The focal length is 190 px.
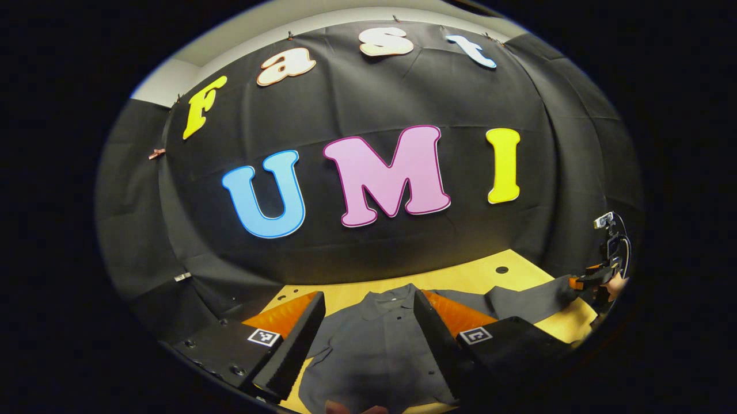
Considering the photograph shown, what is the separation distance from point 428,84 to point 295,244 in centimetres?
77.7

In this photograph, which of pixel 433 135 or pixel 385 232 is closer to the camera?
pixel 433 135

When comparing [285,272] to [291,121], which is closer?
[291,121]

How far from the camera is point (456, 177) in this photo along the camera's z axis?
523 millimetres

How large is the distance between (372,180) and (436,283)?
47.9 centimetres

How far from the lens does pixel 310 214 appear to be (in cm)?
58.8

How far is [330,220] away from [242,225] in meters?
0.367

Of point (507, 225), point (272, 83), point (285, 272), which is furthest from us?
point (285, 272)

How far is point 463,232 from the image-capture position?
0.586m

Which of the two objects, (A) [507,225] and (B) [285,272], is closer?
(A) [507,225]

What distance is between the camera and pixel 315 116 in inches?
19.27

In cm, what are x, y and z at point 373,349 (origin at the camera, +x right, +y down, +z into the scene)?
(1.6, 39.3, 34.0)

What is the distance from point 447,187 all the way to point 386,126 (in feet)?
0.917

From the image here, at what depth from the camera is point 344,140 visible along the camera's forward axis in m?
0.509

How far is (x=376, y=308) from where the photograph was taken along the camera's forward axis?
0.531 metres

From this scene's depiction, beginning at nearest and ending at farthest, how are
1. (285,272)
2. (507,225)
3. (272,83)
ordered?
(272,83)
(507,225)
(285,272)

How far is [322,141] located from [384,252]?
0.467 meters

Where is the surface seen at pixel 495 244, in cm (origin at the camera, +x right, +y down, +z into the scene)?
(51.5, 14.9, 60.2)

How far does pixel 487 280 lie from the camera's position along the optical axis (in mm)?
518

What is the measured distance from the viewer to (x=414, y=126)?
1.587 feet

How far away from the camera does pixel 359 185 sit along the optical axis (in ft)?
1.793

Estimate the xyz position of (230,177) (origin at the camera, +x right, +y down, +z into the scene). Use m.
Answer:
(-0.513, -0.143, 0.546)

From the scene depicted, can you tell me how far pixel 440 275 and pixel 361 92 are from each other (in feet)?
2.568
